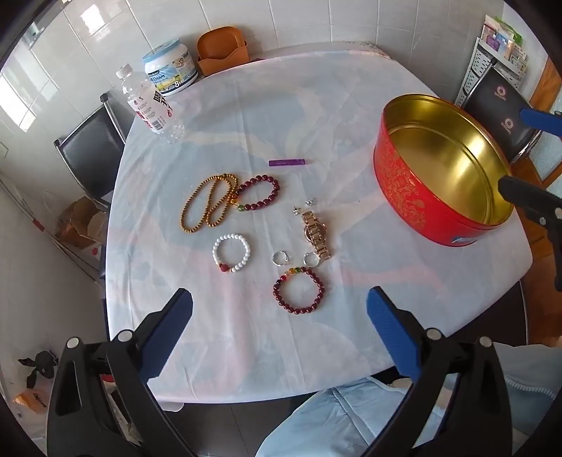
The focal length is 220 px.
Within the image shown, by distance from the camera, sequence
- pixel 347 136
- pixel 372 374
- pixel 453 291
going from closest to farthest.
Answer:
pixel 372 374 < pixel 453 291 < pixel 347 136

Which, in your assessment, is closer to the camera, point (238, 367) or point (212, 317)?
point (238, 367)

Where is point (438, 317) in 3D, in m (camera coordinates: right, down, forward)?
(0.215, 0.117, 0.213)

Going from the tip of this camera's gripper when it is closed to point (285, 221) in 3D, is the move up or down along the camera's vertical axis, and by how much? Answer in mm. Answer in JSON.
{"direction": "up", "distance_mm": 47}

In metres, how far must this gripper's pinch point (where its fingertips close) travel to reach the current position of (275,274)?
0.143

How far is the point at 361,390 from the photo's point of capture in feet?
0.644

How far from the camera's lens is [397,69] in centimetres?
46.5

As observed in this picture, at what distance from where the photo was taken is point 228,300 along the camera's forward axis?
10.44 inches

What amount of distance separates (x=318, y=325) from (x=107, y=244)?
1.357ft

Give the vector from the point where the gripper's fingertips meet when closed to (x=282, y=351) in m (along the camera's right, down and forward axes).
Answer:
(0.004, 0.110, 0.100)

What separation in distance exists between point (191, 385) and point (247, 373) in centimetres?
8.6

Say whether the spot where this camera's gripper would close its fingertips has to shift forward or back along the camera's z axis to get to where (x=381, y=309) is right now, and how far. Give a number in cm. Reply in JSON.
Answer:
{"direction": "back", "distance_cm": 3.8}

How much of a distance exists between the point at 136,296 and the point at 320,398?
0.310 meters

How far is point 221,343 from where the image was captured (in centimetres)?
24.2

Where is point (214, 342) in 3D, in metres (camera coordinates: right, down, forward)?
(-0.083, 0.145, 0.244)

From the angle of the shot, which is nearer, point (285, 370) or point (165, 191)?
point (285, 370)

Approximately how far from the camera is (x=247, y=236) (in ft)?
0.983

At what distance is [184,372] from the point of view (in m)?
0.228

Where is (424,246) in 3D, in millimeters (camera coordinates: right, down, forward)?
(208, 23, 256)

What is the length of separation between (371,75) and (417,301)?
0.575m

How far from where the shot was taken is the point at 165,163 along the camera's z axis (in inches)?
15.54

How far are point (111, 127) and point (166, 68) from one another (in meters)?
0.347

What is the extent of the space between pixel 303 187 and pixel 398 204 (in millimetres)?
146

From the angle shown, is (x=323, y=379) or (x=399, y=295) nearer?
(x=323, y=379)

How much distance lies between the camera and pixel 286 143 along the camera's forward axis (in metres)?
0.365

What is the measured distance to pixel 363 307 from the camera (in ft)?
0.785

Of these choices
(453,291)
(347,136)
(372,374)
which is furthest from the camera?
(347,136)
